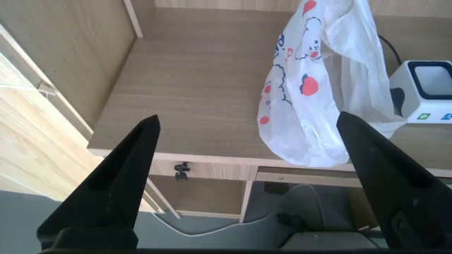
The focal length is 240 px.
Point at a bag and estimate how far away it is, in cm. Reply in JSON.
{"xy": [318, 92], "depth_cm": 32.1}
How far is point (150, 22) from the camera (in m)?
0.635
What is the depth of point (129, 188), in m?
0.091
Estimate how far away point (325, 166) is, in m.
0.356
